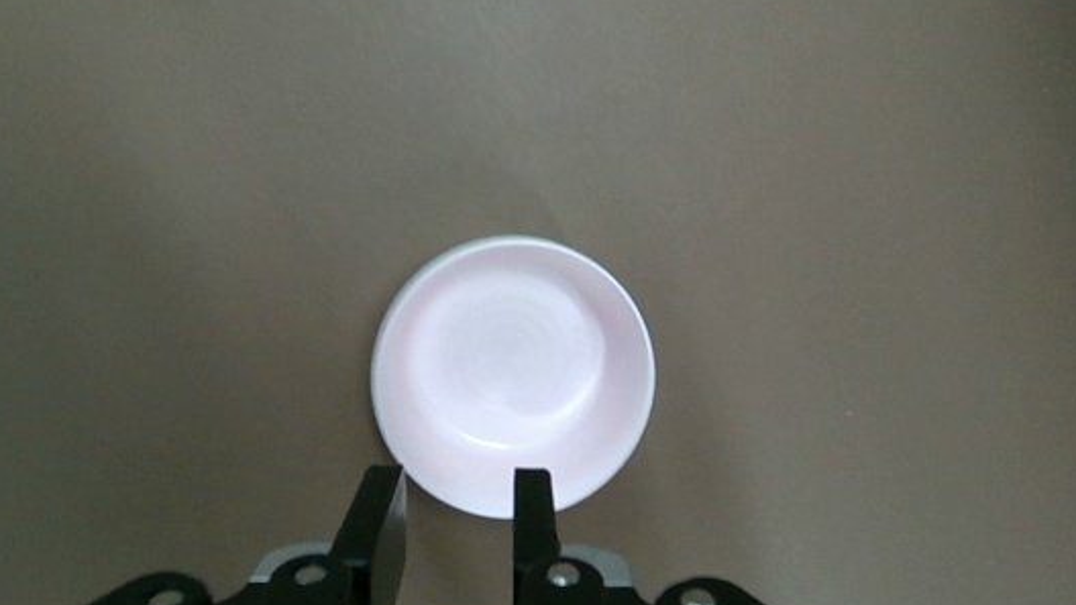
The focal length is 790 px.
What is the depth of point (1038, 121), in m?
0.409
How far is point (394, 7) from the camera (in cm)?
36.9
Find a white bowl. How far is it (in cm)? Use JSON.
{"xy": [512, 349], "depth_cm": 36.7}
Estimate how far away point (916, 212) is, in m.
0.403
